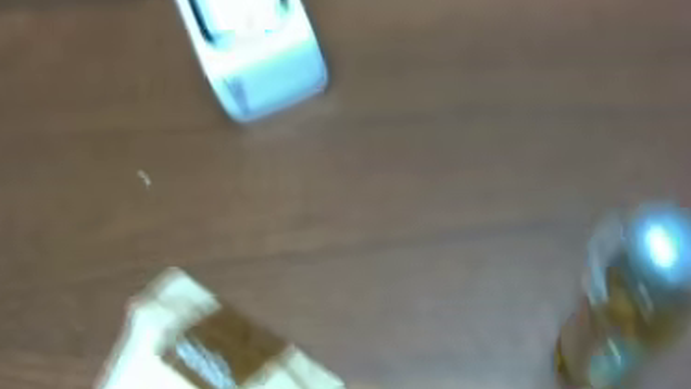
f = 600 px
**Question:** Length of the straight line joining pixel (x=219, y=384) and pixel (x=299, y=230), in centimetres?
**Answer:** 13.1

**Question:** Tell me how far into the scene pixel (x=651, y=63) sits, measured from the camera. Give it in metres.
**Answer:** 0.463

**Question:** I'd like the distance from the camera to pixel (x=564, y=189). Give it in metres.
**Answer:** 0.426

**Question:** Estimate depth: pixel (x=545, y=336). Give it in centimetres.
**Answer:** 37.9

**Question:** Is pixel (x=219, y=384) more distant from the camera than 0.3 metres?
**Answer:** yes

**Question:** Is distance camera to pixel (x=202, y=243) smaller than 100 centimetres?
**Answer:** yes

